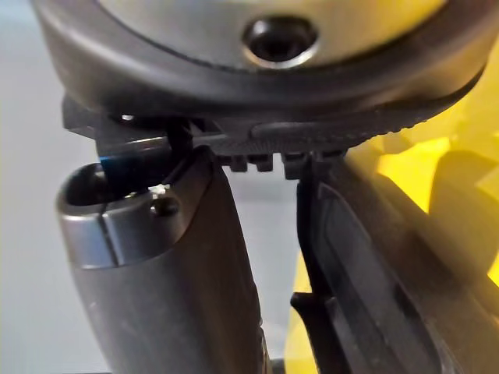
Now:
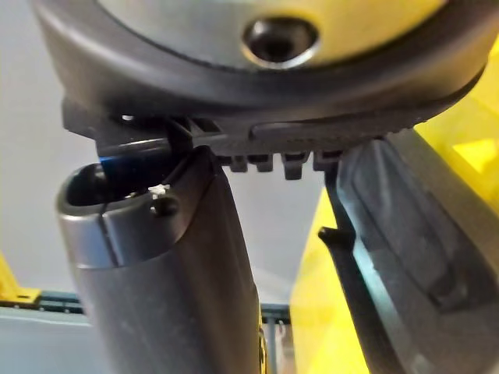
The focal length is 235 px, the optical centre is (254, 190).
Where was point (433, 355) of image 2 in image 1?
out of view
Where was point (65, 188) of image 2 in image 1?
on the gripper
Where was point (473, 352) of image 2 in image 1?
out of view
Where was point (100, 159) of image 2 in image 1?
on the gripper
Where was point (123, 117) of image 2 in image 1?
on the gripper
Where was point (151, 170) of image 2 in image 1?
on the gripper
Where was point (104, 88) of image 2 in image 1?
on the gripper
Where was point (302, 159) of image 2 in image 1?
on the gripper
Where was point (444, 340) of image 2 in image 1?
out of view
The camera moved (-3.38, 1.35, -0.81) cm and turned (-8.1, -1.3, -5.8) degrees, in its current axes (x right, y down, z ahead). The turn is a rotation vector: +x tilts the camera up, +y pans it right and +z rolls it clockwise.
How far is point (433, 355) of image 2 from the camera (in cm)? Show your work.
In image 1: out of view, so can't triangulate
Estimated depth ≈ 11.6 cm
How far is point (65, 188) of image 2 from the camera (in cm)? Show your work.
In image 1: it moves with the camera, so can't triangulate
Estimated depth ≈ 6.2 cm
